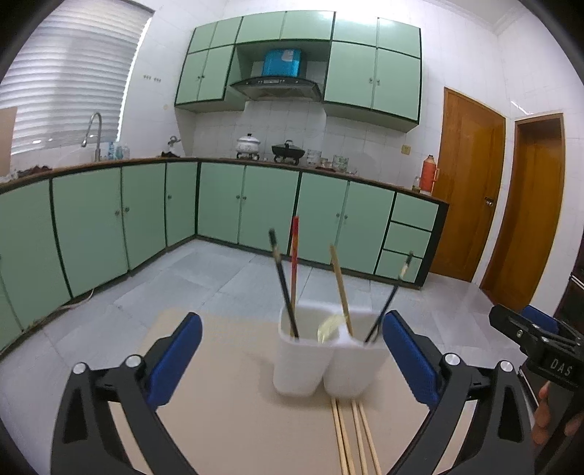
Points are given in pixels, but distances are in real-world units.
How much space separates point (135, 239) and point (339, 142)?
1.99 metres

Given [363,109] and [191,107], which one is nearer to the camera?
[363,109]

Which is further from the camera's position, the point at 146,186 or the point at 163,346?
the point at 146,186

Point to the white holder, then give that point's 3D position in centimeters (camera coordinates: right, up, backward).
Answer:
[328,352], at (4.3, -12.0, -23.5)

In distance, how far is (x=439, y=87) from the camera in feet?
4.89

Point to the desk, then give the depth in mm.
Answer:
[233, 413], 233 mm

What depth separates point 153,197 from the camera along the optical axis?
1391 millimetres

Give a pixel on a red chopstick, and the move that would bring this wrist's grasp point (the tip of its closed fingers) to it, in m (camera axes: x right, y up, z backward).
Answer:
[294,263], offset (0.003, 0.016, -0.140)

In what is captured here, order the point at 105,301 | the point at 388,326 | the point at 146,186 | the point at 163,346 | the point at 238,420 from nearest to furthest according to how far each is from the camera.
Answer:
the point at 163,346, the point at 388,326, the point at 238,420, the point at 105,301, the point at 146,186

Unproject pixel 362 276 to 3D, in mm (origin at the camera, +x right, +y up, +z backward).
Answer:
(602, -239, -1814)

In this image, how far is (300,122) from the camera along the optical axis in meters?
2.03

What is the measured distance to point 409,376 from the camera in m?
0.07

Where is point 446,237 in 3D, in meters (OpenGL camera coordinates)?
(1.678, 0.118, -2.007)

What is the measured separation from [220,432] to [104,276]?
55.33 inches

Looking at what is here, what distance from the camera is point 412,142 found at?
5.933 ft

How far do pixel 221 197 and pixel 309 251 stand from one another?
0.93m

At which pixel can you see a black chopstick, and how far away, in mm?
(283, 281), 284 mm

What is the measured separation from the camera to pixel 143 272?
1.38m

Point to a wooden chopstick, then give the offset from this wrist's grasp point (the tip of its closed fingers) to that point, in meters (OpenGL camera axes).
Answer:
[340,285], offset (0.060, -0.011, -0.138)

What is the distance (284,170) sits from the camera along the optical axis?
169.4 centimetres

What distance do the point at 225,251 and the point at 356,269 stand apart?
1.16 meters

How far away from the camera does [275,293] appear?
1.45 m
